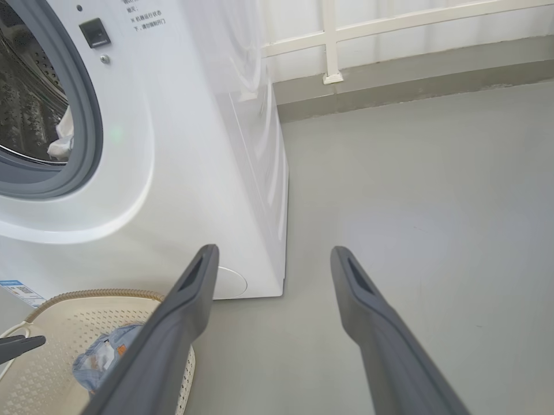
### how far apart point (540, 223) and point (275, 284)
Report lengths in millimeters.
495

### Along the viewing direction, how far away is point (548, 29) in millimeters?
954

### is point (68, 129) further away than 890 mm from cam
no

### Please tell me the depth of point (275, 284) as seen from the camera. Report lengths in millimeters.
478

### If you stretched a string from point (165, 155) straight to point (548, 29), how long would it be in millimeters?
1377

